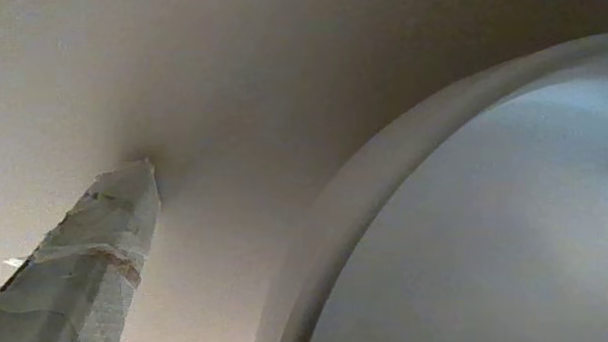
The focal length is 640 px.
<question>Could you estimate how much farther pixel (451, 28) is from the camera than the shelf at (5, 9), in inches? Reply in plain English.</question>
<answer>0.9 in, approximately.</answer>
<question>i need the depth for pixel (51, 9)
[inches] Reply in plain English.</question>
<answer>4.8 in from the camera.</answer>
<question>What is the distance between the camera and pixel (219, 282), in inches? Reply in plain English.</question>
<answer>5.1 in or so.</answer>
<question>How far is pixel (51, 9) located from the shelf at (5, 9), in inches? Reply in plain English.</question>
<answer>I get 0.3 in.</answer>
